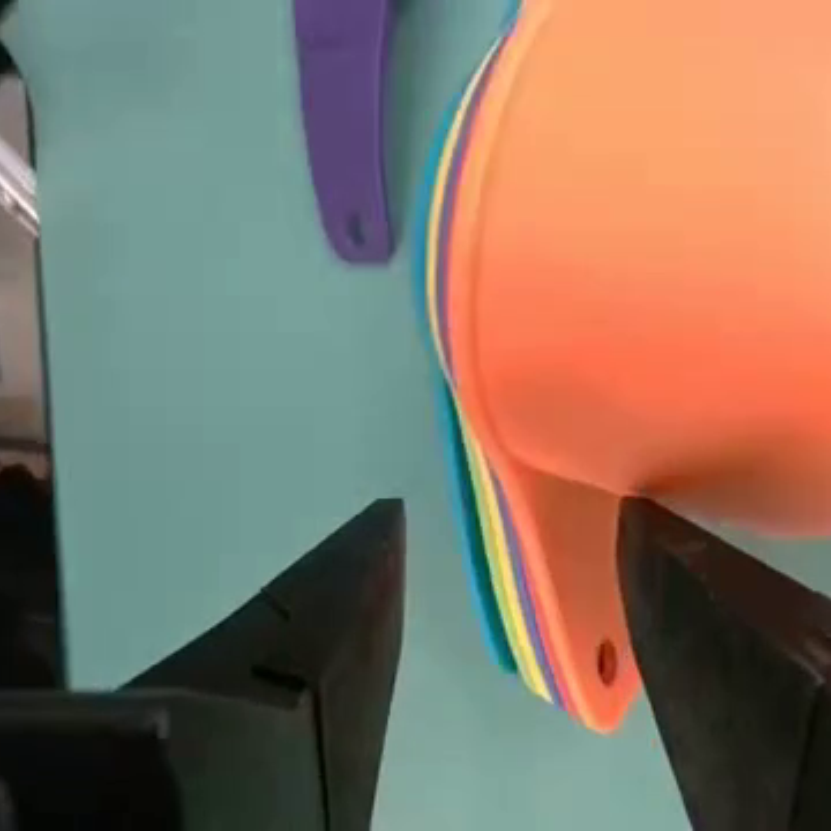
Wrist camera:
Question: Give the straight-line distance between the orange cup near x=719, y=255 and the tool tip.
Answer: Roughly 1.8in.

